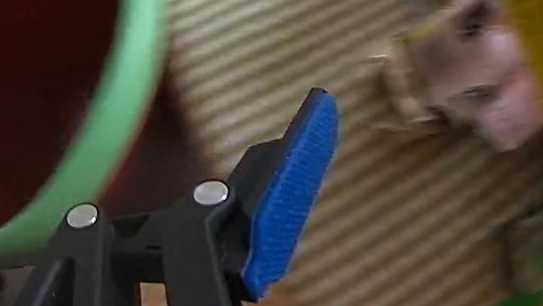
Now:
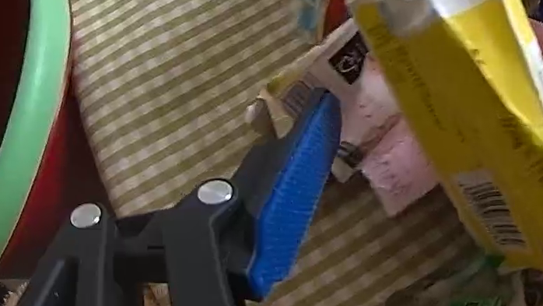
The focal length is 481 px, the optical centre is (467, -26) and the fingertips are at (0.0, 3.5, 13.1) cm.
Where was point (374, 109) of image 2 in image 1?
[495, 61]
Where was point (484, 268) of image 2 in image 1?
out of view
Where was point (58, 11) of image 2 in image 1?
out of view
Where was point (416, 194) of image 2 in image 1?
[527, 132]
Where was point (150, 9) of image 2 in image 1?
out of view
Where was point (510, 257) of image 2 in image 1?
out of view
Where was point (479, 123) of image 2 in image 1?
out of view
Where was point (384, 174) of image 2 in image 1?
[500, 116]
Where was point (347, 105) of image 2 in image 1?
[465, 61]
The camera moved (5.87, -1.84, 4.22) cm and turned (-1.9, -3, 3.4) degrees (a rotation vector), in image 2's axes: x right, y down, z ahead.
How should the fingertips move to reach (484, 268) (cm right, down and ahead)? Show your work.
Match in image 1: out of view, so can't triangulate
Estimated depth ≈ 14.8 cm
Right of the camera ≈ 0.6 cm
Down from the camera ≈ 10.5 cm
Offset = (right, down, depth) - fingertips = (0.6, 10.5, 14.8) - (0.0, 3.5, 13.1) = (0.6, 7.0, 1.7) cm
Would the fingertips close on that exact spot? no
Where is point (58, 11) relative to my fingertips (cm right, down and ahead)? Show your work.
Match in image 1: out of view, so can't triangulate
Estimated depth ≈ 18.7 cm
Right of the camera ≈ -22.0 cm
Down from the camera ≈ 2.0 cm
Offset = (right, down, depth) - fingertips = (-22.0, 2.0, 18.7) - (0.0, 3.5, 13.1) = (-22.0, -1.5, 5.6) cm
Would the fingertips close on that exact spot? no
